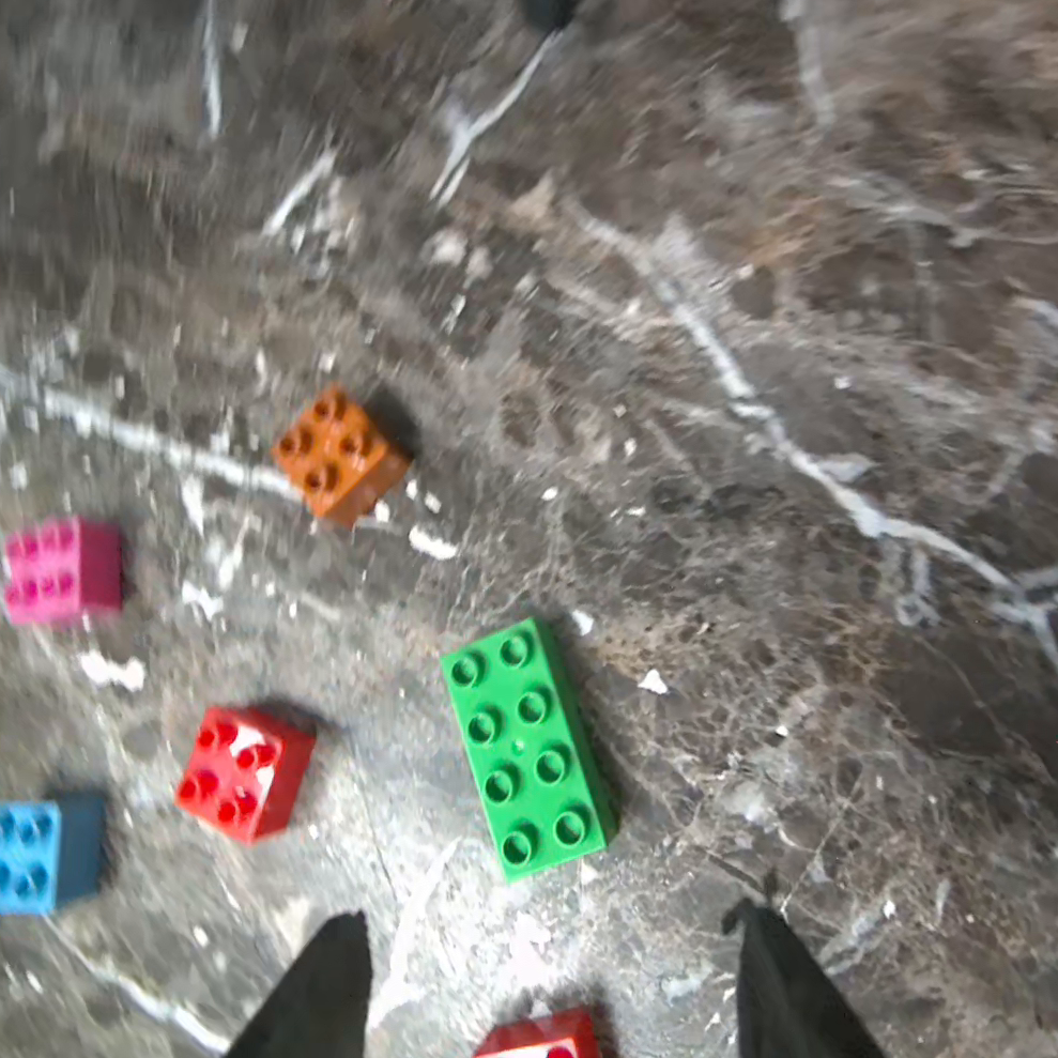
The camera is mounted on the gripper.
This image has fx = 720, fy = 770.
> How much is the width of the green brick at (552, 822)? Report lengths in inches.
approx. 1.4 in
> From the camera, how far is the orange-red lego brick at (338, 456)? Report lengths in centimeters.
approx. 24.1 cm
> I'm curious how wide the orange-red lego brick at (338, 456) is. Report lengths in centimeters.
approx. 3.7 cm
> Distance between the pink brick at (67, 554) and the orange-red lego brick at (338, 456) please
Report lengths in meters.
approx. 0.112 m
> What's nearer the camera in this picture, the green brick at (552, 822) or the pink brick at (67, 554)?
the green brick
